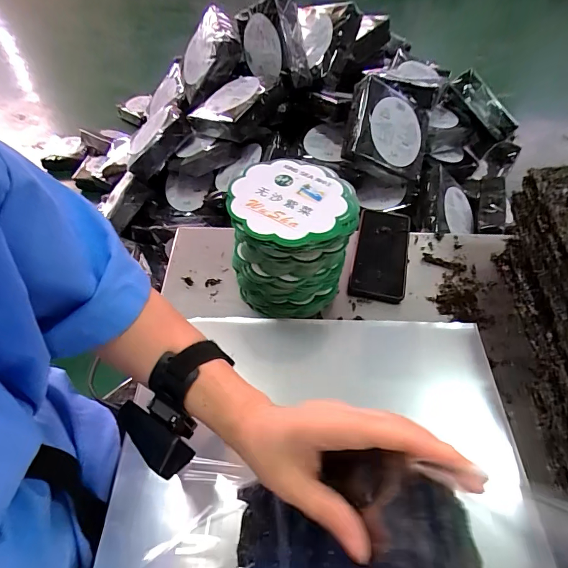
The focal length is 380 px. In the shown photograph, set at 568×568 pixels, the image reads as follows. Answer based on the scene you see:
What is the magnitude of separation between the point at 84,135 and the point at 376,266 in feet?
5.00

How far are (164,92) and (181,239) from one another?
80.8 centimetres

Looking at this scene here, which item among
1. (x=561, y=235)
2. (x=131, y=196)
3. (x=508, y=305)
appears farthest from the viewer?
(x=131, y=196)

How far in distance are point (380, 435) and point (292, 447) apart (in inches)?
2.19

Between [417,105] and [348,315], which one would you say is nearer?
[348,315]

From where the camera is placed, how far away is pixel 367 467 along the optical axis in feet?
0.74

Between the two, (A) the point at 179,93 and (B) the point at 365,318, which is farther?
(A) the point at 179,93

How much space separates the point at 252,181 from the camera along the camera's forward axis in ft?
1.47

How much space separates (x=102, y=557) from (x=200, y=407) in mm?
253

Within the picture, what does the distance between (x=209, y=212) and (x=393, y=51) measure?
2.363 feet

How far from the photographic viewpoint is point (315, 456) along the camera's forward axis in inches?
9.15

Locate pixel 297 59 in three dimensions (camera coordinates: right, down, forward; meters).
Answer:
(0.031, -0.515, 0.878)

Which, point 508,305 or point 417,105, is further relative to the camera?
point 417,105

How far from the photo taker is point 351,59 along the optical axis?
3.010 feet

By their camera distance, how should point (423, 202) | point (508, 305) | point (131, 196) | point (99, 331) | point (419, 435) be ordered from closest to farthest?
1. point (419, 435)
2. point (99, 331)
3. point (508, 305)
4. point (423, 202)
5. point (131, 196)

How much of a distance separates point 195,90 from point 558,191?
910 mm

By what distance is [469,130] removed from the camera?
0.98m

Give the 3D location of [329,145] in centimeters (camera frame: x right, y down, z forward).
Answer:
(10.8, -32.8, 90.5)

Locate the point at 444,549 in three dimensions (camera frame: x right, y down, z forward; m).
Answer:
(0.084, 0.138, 0.200)

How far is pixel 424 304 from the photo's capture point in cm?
52.5

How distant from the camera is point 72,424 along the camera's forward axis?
39.3cm

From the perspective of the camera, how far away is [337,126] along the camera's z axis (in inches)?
34.85

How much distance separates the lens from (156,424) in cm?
30.2
